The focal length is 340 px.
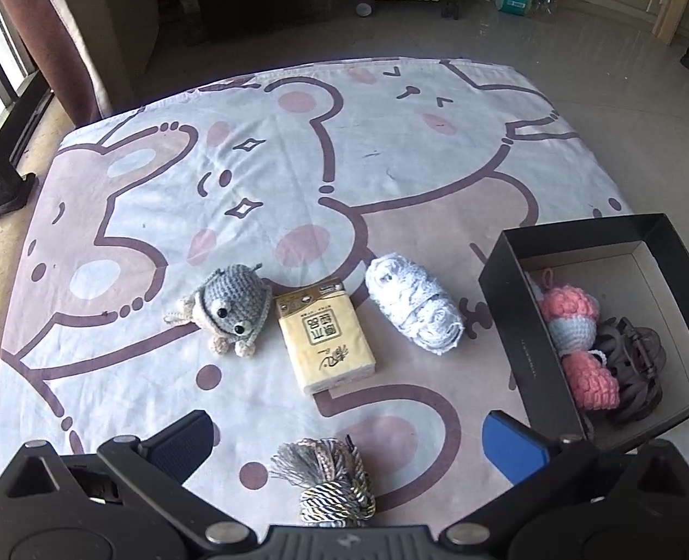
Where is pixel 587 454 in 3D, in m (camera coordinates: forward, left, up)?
(0.069, -0.069, -0.048)

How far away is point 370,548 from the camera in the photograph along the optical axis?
0.157 feet

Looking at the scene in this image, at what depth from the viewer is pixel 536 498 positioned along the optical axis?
0.183ft

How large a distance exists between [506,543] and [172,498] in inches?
2.81

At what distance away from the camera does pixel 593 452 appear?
0.069 metres

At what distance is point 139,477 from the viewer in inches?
2.44

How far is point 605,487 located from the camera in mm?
58

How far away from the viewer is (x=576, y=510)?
48 mm

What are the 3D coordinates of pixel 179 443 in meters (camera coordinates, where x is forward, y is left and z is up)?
(0.093, 0.054, -0.053)

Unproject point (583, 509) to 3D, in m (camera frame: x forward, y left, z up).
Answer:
(0.047, -0.052, -0.049)

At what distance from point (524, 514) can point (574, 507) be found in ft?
0.043

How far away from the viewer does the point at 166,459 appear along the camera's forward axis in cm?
8.5

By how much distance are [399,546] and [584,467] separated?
2.17 inches

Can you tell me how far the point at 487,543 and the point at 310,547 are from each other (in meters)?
0.033

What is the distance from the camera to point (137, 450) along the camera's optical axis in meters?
0.077

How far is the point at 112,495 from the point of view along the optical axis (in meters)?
0.064
